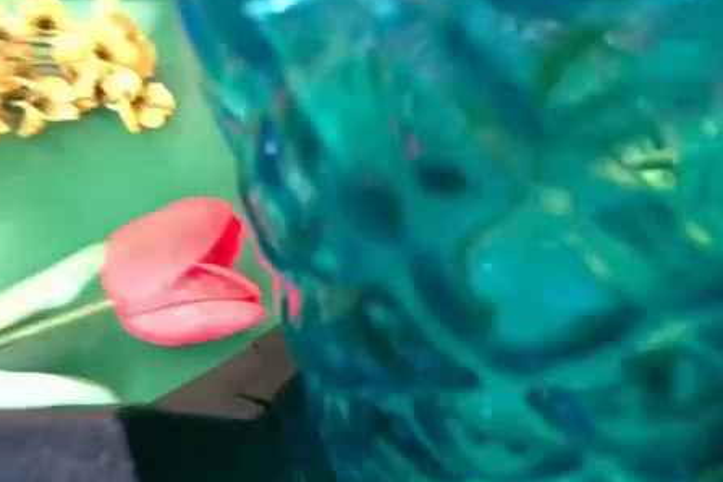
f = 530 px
> How far sideways must you move the gripper to be aligned with the stem @ [71, 316]? Report lengths in inches.
Just about 5.2 in left.
> Where along the depth axis is the red tulip @ [186, 301], counting from the camera? Report lengths in inches.
Around 6.6 in.
> I want to know how far the stem @ [71, 316] is from the camera. Report lengths in inches.
Depth: 6.8 in.
> To get my fingers lined up with the red tulip @ [186, 301], which way and how far do I move sideways? Report lengths in inches.
Something like 3.6 in left.
